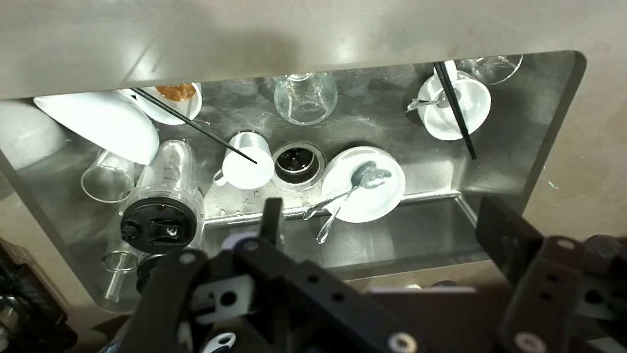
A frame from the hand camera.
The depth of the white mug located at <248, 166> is 61 cm.
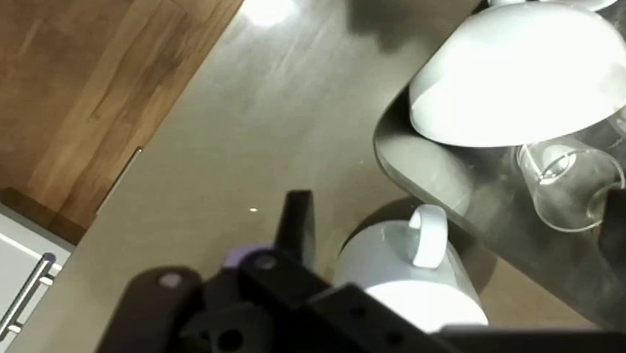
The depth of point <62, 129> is 138 cm.
